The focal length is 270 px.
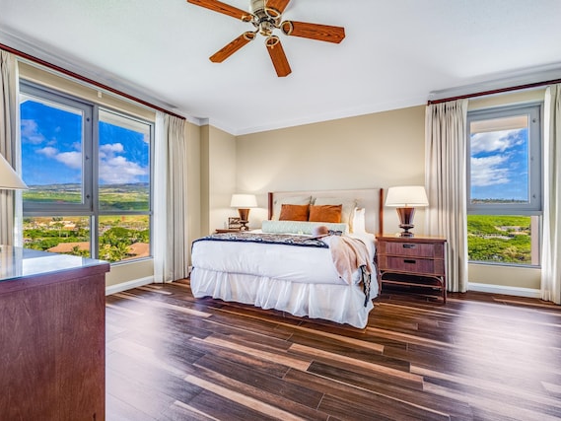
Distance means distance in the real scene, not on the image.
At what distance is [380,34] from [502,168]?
2412mm

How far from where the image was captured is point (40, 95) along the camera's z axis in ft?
8.96

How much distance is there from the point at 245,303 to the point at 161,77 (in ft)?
8.87

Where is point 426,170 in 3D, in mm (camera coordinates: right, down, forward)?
(1900, -525, 3563)

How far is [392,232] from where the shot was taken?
3823mm

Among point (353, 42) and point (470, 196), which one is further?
point (470, 196)

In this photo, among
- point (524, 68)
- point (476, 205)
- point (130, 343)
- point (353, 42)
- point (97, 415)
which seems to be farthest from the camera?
point (476, 205)

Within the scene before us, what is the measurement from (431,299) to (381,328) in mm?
1160

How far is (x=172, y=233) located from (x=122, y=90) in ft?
6.32

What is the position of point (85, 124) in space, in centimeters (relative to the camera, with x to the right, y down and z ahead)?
(-227, -100, 315)

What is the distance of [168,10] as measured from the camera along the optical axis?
6.77 feet

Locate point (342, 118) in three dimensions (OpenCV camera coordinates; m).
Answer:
(0.94, -1.39, 4.15)

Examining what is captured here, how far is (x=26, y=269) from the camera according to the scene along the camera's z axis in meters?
0.93

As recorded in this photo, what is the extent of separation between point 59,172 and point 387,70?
12.3ft

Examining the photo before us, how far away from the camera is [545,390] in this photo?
1539 mm

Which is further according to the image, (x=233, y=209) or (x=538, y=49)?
(x=233, y=209)

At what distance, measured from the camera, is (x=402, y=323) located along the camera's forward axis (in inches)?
95.5

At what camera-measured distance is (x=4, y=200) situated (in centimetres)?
231

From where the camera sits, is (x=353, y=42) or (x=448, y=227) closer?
(x=353, y=42)

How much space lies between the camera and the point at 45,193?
2.82 metres

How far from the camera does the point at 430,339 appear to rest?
213 centimetres

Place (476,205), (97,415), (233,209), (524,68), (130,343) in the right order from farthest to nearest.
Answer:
1. (233,209)
2. (476,205)
3. (524,68)
4. (130,343)
5. (97,415)

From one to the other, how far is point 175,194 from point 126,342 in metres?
2.25
